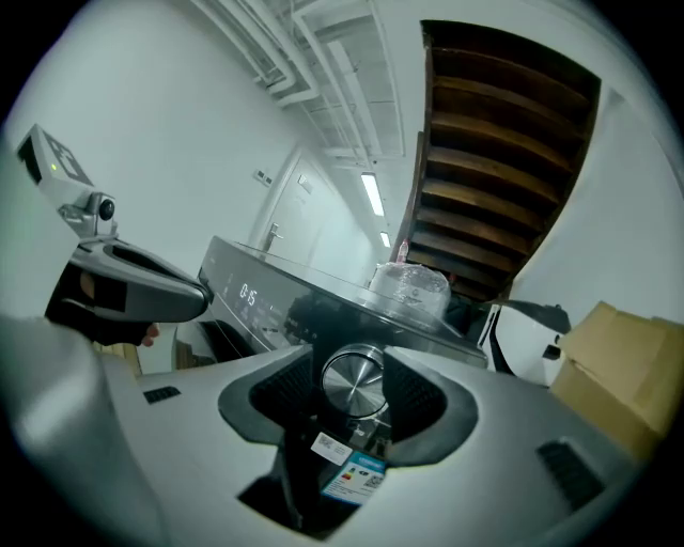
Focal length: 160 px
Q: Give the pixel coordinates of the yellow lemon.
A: This image doesn't seem to have a yellow lemon in it.
